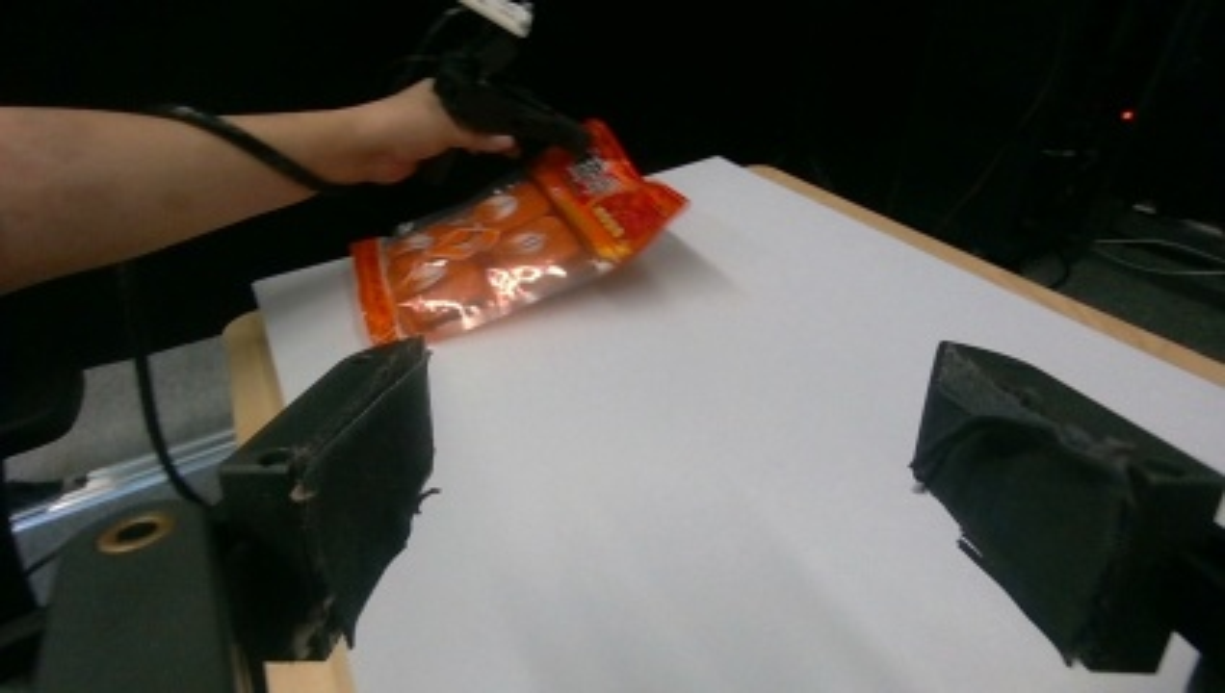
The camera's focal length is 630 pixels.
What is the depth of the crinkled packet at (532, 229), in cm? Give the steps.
Real span ≈ 25.1 cm
Edge pixels: (366, 317), (640, 174)
Span in pixels = sqrt((640 - 366)^2 + (317 - 174)^2) = 309 px
Distance = focal length * real span / span in pixels = 630 * 25.1 / 309 = 51.2 cm
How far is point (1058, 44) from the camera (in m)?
1.236
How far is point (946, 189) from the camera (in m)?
1.486
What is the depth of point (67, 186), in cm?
36.1
